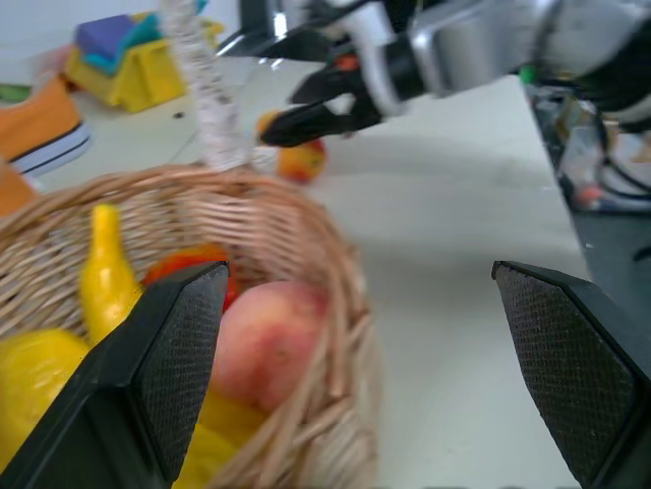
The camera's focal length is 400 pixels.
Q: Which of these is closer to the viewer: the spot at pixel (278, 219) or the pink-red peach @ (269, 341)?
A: pink-red peach @ (269, 341)
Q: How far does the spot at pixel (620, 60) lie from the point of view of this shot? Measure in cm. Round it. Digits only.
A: 23
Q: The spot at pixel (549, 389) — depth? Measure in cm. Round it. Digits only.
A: 8
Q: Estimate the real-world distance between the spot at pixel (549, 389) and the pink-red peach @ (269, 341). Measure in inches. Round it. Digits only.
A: 5
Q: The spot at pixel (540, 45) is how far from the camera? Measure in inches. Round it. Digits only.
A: 9
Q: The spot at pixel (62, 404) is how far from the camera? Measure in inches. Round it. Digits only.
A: 2
